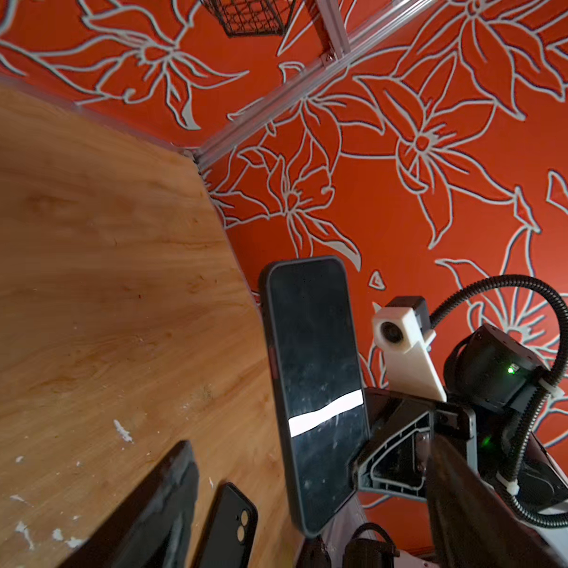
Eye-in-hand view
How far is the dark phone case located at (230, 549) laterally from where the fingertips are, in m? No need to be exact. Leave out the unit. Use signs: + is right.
-0.09
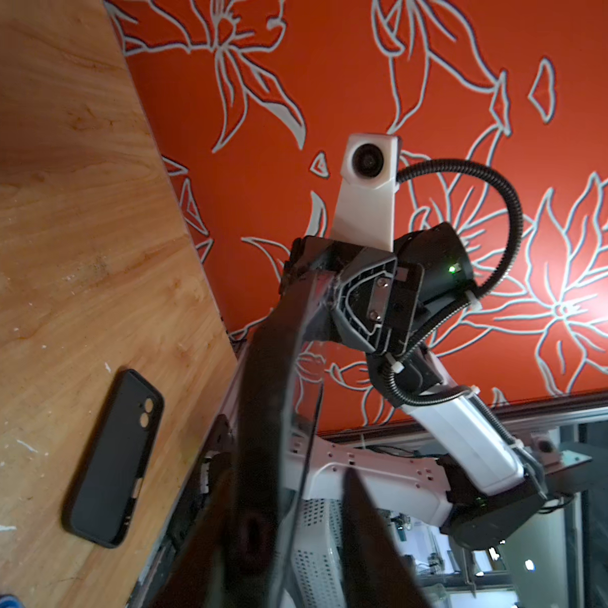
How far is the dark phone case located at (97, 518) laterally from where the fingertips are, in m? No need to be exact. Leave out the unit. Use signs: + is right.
-0.17
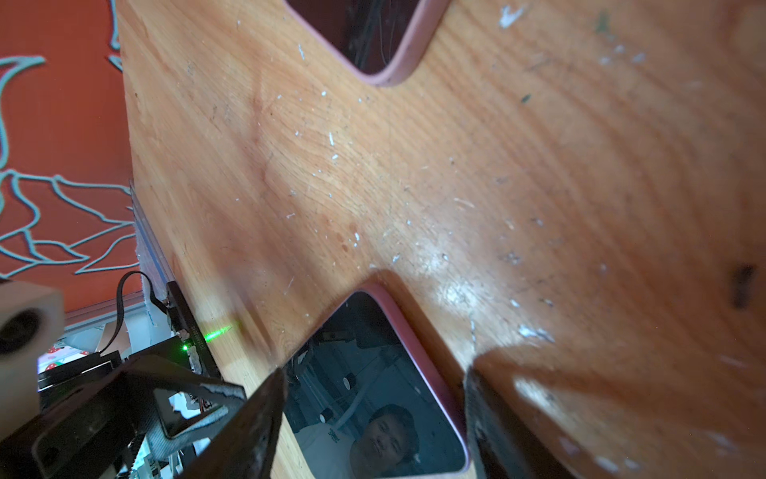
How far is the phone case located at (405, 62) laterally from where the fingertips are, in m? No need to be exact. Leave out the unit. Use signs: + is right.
0.01
